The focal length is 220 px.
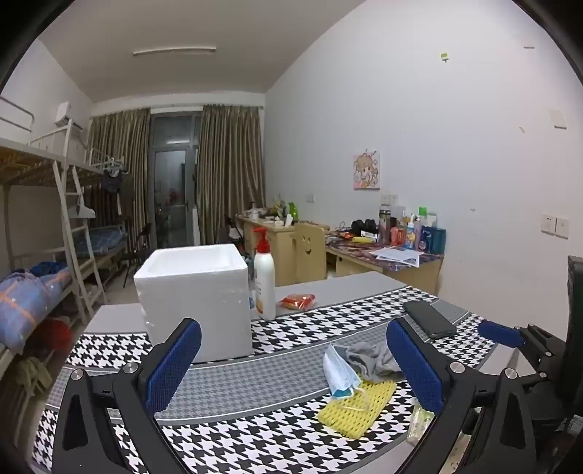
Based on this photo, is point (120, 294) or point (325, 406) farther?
point (120, 294)

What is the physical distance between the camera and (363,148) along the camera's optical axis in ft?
5.33

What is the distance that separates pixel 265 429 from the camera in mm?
209

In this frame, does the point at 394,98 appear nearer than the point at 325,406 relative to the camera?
No

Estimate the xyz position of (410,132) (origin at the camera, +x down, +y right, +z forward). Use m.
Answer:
(-0.806, 0.777, 1.184)

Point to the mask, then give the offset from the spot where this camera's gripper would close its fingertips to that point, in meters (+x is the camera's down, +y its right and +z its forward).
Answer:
(338, 369), offset (0.126, 0.063, 0.148)

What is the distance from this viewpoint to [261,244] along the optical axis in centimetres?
45.5

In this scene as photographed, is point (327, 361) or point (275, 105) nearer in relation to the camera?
point (327, 361)

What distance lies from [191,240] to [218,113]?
2321 millimetres

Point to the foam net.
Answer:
[359, 406]

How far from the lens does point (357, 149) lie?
167.6cm

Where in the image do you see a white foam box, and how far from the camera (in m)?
[194, 291], 0.292 m

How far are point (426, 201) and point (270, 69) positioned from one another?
3.19 metres

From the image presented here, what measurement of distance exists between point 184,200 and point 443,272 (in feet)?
12.52

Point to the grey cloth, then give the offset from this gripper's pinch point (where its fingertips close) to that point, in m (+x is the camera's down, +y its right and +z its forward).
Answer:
[371, 357], offset (0.126, 0.121, 0.177)

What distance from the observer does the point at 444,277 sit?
3.657ft

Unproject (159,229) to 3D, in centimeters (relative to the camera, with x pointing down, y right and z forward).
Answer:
(-43.0, -234.0, 340.8)

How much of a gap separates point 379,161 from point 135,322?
170.5cm

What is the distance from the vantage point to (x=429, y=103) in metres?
0.98

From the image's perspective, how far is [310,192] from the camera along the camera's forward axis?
248.6cm

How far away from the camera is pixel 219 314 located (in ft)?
1.03
